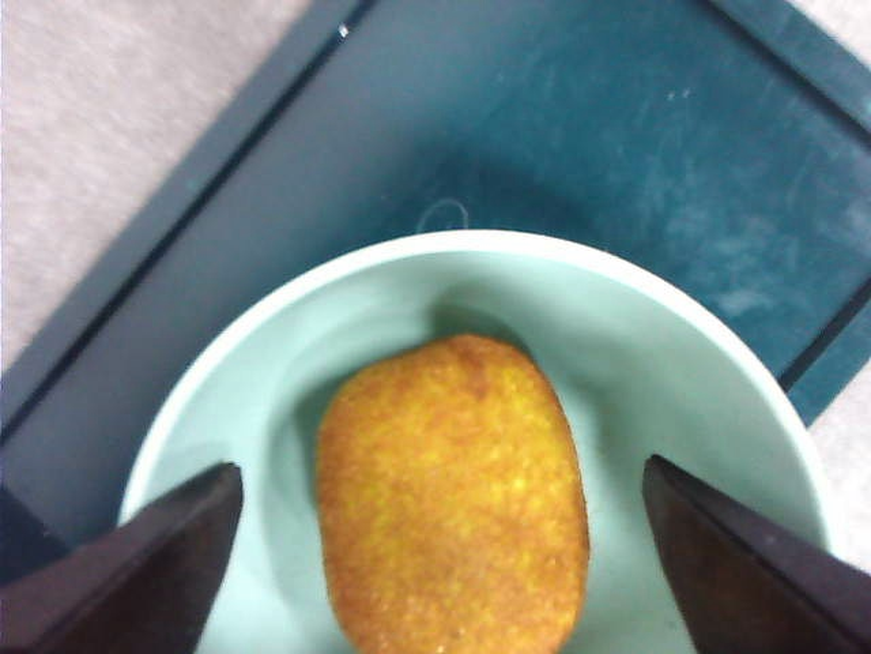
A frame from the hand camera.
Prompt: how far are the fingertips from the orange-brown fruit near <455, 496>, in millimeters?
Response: 8 mm

